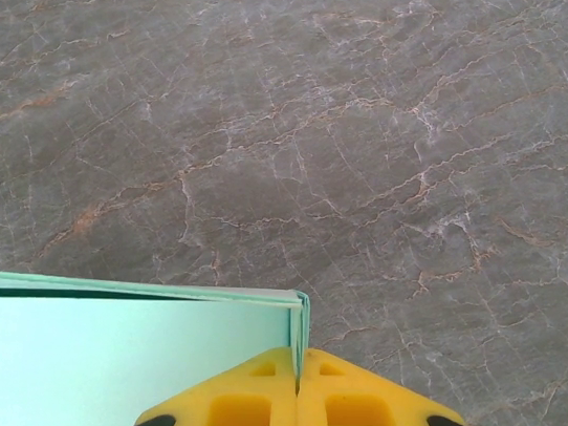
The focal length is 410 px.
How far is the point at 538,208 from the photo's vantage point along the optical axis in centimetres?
21.4

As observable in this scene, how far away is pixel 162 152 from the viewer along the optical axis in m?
0.255

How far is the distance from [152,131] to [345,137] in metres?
0.121

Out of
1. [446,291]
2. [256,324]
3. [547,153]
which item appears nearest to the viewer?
[256,324]

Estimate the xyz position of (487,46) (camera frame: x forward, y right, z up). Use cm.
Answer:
(25.6, 13.0, 10.6)

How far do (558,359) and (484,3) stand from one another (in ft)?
0.738

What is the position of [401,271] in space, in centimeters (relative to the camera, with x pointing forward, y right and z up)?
(21.1, 6.1, -3.0)

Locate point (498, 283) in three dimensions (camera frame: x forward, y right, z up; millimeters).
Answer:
(203, 109, -36)

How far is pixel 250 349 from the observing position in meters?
0.110

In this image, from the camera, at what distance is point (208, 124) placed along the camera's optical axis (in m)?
0.259

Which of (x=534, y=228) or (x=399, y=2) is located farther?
(x=399, y=2)

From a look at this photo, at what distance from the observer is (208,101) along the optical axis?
0.265 metres

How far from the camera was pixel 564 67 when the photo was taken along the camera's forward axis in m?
0.244

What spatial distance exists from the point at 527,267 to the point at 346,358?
0.104 m

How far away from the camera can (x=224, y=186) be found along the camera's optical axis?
0.241 m

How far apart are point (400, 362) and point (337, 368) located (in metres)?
0.131

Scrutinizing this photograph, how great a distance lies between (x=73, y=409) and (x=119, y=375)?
1.7cm

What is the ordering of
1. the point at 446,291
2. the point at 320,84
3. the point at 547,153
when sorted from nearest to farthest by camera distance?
the point at 446,291
the point at 547,153
the point at 320,84

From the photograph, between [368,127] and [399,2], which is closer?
[368,127]

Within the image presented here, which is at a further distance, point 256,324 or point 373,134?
point 373,134

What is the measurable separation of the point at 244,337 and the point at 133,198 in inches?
6.34

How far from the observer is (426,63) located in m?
0.257

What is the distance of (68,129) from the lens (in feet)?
0.886
